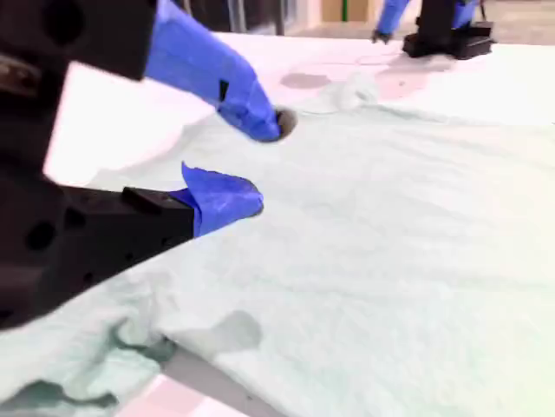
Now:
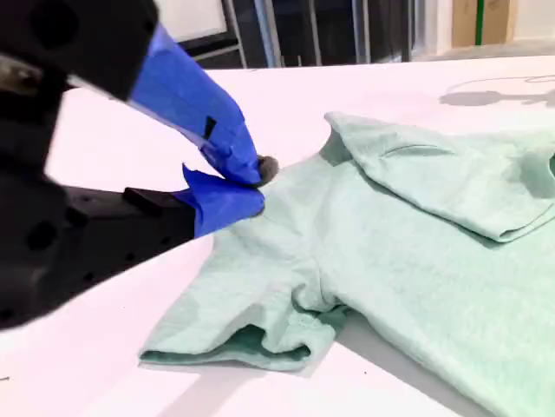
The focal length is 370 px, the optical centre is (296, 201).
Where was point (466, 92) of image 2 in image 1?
[312, 70]
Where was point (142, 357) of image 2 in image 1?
hidden
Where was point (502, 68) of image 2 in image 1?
[340, 50]
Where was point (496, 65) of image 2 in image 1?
[336, 47]
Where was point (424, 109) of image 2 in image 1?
[277, 84]
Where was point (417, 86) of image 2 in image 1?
[272, 61]
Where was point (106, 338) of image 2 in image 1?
out of view
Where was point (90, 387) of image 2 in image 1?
out of view
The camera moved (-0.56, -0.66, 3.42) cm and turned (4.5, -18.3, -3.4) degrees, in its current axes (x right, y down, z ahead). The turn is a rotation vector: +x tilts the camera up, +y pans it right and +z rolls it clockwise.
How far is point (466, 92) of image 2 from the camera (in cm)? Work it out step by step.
Same point in image 1: (312, 70)
Lens distortion: too large to triangulate
Estimated depth ~ 34.2 cm
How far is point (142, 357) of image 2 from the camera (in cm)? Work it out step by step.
Same point in image 1: hidden, so can't triangulate
Estimated depth ~ 13.1 cm
